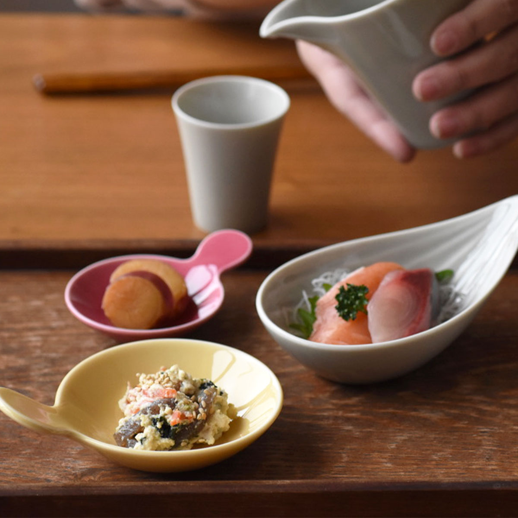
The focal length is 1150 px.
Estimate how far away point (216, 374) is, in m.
0.48
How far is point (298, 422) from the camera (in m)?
0.47
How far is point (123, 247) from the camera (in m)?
0.57
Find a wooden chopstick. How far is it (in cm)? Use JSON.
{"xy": [153, 79], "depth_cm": 72.6}
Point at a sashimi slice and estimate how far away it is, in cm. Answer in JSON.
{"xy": [335, 322], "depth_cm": 48.6}
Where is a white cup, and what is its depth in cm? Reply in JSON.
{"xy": [228, 148], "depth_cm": 56.8}
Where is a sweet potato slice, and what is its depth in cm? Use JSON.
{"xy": [134, 303], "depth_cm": 50.4}
